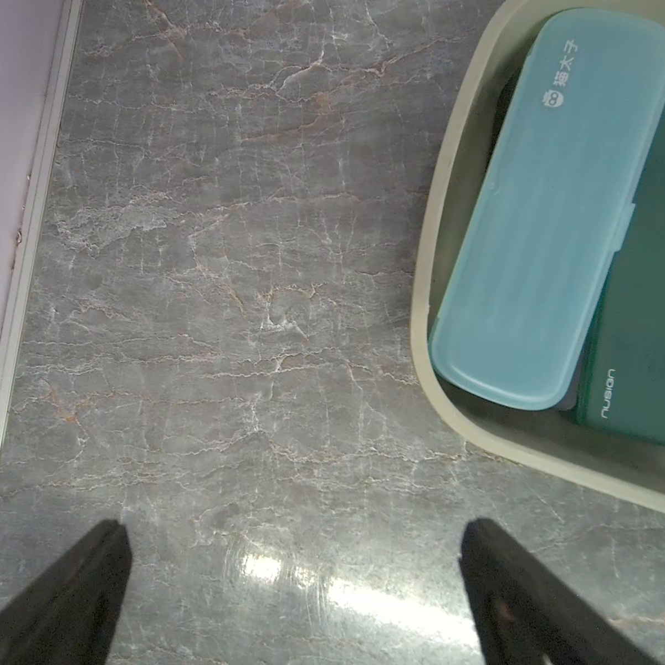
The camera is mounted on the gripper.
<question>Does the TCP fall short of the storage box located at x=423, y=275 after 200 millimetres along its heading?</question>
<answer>no</answer>
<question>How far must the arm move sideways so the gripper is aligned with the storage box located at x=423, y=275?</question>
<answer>The left/right displacement of the storage box located at x=423, y=275 relative to the tool tip is 0.07 metres right.</answer>
